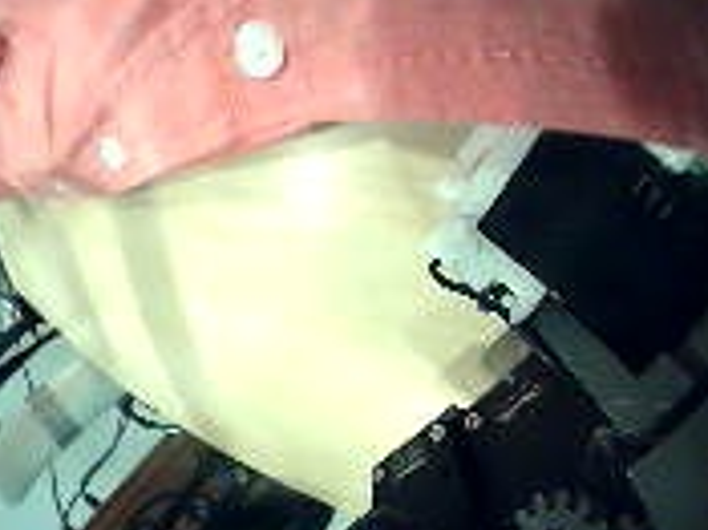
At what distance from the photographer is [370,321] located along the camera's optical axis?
0.112 metres

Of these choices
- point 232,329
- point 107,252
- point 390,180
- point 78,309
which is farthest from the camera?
point 78,309

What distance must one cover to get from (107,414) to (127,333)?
1933mm

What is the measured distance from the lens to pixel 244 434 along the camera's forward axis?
0.682 ft

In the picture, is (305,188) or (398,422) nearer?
(305,188)

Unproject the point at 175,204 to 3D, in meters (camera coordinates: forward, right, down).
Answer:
(0.122, -0.079, -0.028)

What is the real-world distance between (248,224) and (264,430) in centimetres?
15.3

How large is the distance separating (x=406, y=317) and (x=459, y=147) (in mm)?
58

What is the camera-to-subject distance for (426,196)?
84 mm

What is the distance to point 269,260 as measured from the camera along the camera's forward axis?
4.58 inches

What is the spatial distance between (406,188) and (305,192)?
0.108 feet

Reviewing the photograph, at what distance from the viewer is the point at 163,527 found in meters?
0.247

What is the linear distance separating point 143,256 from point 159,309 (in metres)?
0.038

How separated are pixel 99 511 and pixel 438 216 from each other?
1857 mm

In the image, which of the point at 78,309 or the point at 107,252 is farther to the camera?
the point at 78,309

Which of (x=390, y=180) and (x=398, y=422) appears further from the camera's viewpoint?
(x=398, y=422)

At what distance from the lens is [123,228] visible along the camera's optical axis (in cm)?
14.6

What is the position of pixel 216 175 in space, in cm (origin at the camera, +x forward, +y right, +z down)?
(10.7, -5.2, -3.4)

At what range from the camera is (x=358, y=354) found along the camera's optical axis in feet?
0.399

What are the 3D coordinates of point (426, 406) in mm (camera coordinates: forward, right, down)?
(121, 32, 60)

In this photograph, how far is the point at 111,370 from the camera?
0.293 meters

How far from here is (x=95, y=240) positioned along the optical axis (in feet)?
0.551

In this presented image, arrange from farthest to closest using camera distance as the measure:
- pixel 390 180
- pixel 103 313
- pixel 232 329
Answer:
pixel 103 313
pixel 232 329
pixel 390 180
